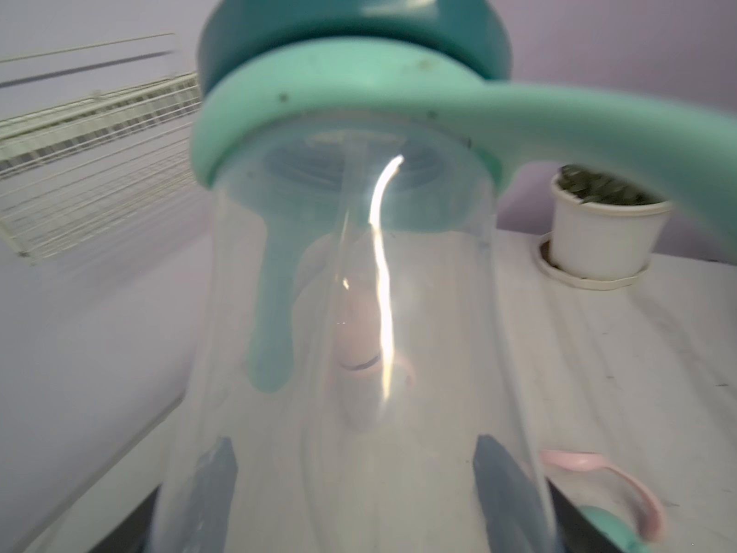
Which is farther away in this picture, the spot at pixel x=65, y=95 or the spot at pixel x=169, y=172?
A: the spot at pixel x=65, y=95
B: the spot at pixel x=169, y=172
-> B
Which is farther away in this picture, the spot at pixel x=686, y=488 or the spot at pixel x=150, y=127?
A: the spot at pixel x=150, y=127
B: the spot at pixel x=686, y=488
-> A
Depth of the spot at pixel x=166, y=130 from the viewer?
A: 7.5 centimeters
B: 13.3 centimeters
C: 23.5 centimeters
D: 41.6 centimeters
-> D
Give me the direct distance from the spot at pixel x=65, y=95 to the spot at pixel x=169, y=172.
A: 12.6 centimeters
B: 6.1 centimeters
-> A
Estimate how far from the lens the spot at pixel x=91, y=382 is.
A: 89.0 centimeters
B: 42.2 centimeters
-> B
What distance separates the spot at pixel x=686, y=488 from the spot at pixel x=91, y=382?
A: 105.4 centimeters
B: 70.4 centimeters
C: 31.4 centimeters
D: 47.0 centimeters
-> B
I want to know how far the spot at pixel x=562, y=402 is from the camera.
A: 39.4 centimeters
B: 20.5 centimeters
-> A
